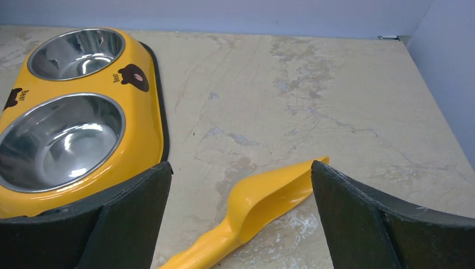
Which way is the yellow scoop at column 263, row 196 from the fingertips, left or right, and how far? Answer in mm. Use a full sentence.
With respect to the gripper tips, the lateral displacement of the yellow scoop at column 263, row 196 is 21 millimeters to the right.
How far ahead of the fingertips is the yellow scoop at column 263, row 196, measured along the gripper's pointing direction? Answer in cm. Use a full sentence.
Projected onto the approach axis, the distance from the fingertips to the yellow scoop at column 263, row 196 comes to 2.6 centimeters.
